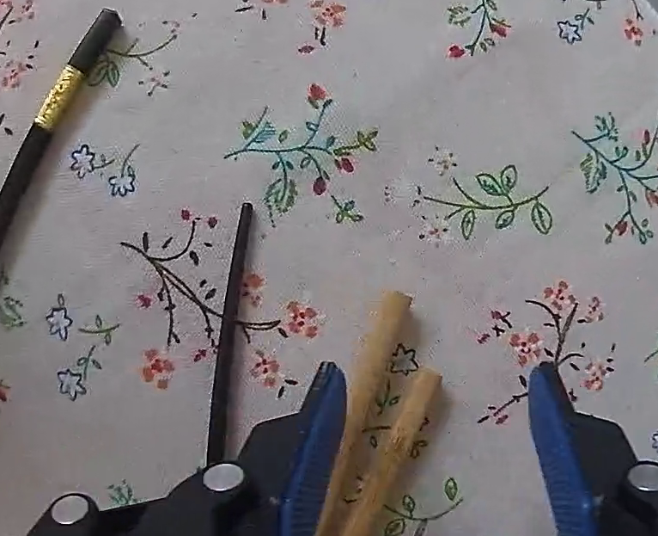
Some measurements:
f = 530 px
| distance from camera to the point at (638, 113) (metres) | 0.163 |
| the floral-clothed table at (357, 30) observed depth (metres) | 0.155 |
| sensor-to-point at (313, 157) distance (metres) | 0.153 |
